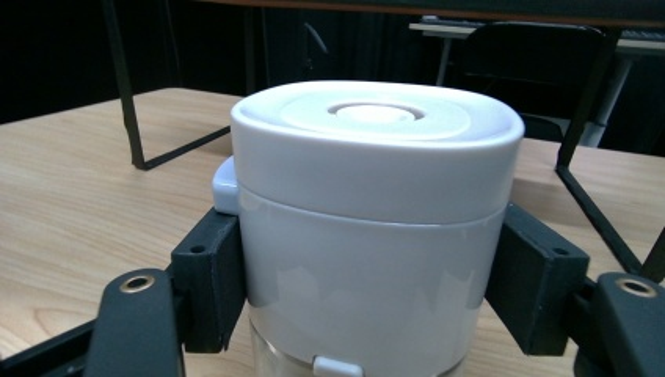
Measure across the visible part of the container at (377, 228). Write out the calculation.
Real size ≈ 5.5 cm
Edge pixels: (240, 229), (499, 229)
Apparent size = 499 - 240 = 259 px
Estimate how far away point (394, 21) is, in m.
1.594
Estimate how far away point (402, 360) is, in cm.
7.1
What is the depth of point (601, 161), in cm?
48.0
